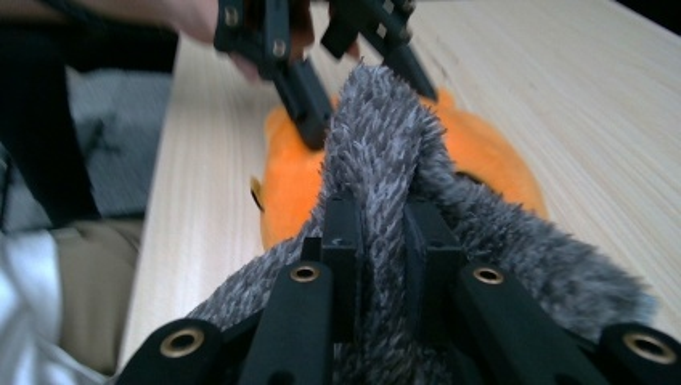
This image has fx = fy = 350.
Out of point x=456, y=191 and point x=444, y=259, which one is the farther away?
point x=456, y=191
Say the depth of point x=299, y=172. Report lengths in inches. A rough figure will do.
6
Distance from camera to point x=20, y=113: does it exceed 30 inches? Yes or no?
no
Please identify which of point x=323, y=249 and point x=48, y=77 is nearest the camera.
point x=323, y=249
In this picture, how far from the camera is point x=392, y=178 in inches? A rough figure will do.
4
